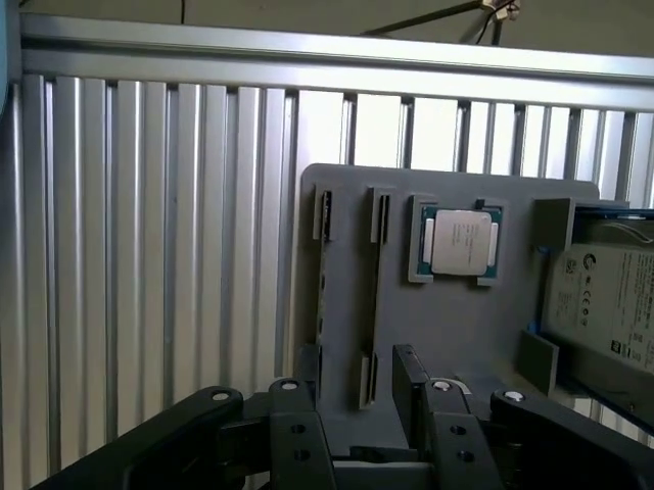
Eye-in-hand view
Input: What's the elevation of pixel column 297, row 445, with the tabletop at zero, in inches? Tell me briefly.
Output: It's 8.2 inches up.
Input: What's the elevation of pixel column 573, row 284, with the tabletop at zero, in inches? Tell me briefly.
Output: Its height is 1.8 inches.
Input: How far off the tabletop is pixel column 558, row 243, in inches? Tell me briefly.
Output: It's 1.6 inches up.
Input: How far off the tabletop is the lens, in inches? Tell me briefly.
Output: The camera is at 11.2 inches.
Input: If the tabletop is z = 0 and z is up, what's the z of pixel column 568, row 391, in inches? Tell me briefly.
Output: Its height is 1.9 inches.
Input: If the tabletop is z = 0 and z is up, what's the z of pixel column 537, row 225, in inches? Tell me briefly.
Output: It's 0.6 inches up.
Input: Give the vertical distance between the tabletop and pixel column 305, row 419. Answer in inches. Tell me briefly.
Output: Its height is 7.9 inches.
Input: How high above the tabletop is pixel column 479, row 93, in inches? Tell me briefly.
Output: Its height is 0.0 inches.
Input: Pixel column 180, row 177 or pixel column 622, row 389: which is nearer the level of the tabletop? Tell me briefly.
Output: Pixel column 180, row 177 is lower.
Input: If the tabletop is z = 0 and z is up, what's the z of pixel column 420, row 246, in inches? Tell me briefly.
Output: Its height is 0.8 inches.
